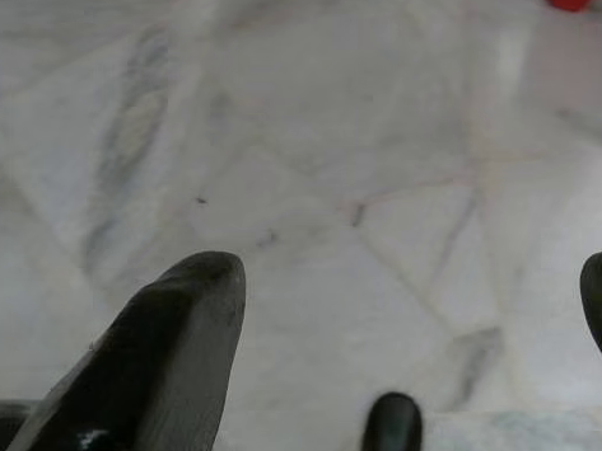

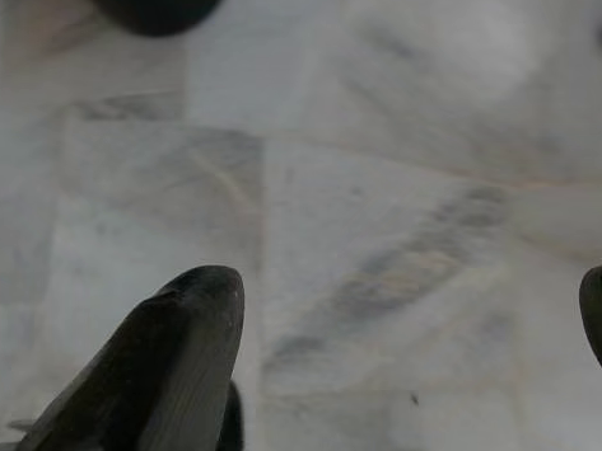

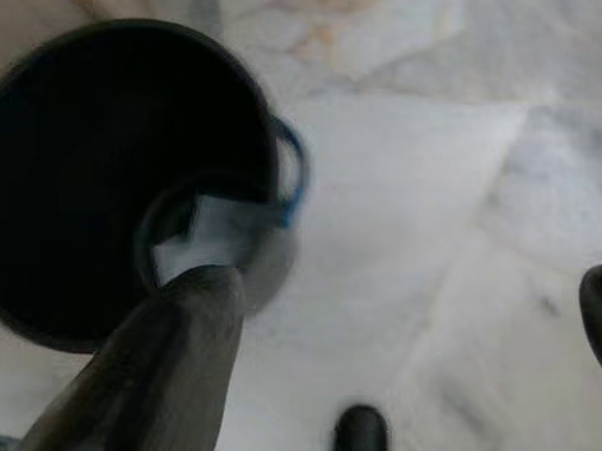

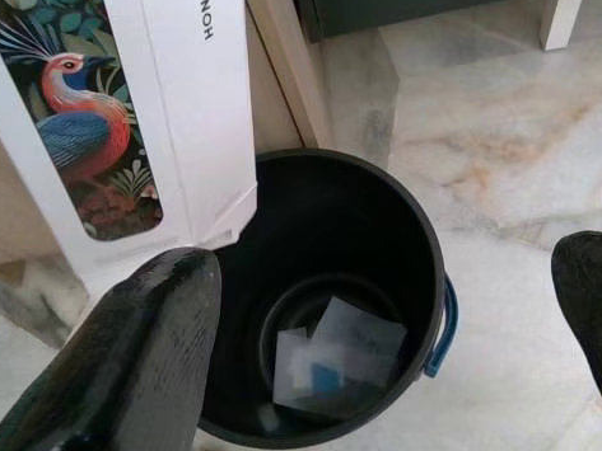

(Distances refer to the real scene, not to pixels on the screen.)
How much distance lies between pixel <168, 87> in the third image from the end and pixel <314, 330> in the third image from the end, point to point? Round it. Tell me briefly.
46 cm or so.
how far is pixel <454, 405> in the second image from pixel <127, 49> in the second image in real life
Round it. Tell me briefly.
Around 75 cm, point to point.
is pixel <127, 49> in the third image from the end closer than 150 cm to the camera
yes
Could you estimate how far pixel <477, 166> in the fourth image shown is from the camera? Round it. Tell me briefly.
79 cm from the camera.
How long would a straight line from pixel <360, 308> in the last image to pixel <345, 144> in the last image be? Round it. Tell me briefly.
Looks like 29 cm.
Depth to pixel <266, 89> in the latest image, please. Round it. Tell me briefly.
That's 51 cm.
